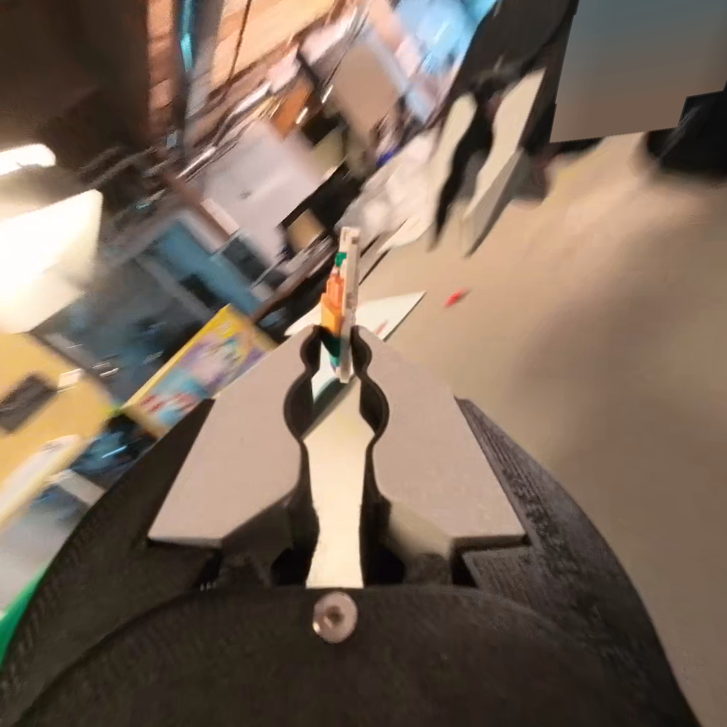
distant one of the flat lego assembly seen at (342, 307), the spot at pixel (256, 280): spot at pixel (256, 280)
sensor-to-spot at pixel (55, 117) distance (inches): 128
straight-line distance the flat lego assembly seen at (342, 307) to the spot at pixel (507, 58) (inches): 9
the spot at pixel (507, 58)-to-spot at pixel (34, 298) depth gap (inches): 16
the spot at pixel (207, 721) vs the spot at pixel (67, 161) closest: spot at pixel (207, 721)
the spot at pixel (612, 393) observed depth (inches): 7
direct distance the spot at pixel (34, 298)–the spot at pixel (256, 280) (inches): 67
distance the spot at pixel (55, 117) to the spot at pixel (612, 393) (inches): 192
